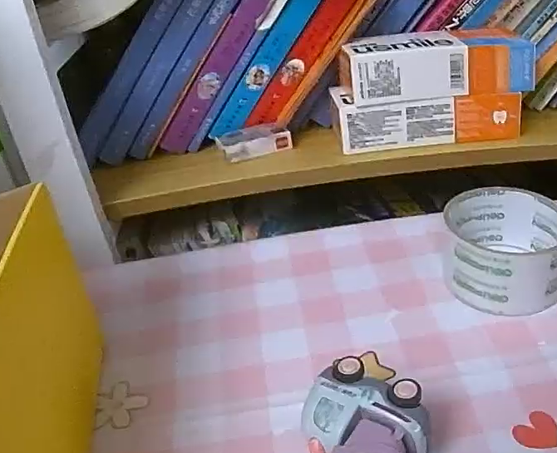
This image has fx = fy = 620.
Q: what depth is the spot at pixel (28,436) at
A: 9.3 in
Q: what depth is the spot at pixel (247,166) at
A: 19.0 in
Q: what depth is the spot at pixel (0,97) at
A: 15.4 in
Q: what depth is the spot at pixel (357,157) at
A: 18.5 in
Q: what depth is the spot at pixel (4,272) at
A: 9.9 in
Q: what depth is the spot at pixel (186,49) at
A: 19.0 in
